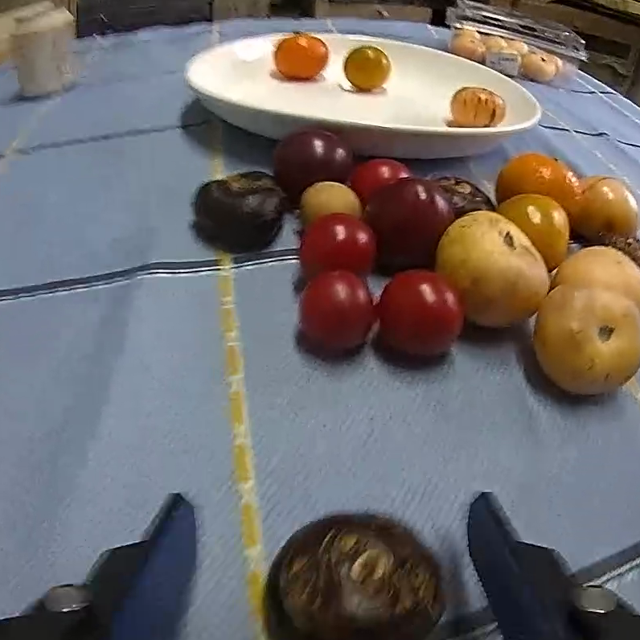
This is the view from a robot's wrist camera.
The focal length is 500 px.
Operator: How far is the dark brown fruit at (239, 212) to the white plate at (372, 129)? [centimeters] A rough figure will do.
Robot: 8
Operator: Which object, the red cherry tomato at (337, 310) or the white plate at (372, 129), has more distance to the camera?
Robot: white plate
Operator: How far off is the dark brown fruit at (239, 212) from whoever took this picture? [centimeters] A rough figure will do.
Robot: 20
